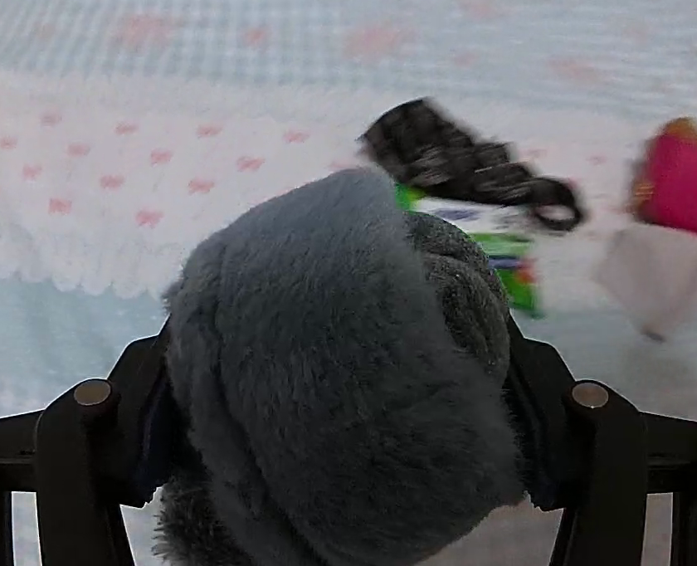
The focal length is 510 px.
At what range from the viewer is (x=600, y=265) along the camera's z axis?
0.330 m

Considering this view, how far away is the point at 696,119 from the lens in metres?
0.430

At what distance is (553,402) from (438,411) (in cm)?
2.2

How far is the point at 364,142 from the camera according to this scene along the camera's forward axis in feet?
1.127

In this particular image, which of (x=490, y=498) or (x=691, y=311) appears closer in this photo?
(x=490, y=498)

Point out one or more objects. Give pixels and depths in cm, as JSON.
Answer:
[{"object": "grey plush toy", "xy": [333, 388], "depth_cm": 7.5}]

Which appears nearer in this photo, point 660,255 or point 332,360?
point 332,360

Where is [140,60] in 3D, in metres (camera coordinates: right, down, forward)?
(-0.167, -0.170, 0.352)

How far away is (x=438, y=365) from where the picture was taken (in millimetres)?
76

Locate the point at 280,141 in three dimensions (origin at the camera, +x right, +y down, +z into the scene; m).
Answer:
(-0.047, -0.096, 0.337)

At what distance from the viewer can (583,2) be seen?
46.9 centimetres

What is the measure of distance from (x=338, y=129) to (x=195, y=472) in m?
0.301

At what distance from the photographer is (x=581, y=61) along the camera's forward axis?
0.435m

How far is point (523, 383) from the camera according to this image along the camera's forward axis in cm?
8.6

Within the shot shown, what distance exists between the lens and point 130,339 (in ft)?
0.846

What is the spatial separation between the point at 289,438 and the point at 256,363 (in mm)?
13

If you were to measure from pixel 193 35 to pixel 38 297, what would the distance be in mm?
252

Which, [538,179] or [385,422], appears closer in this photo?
[385,422]
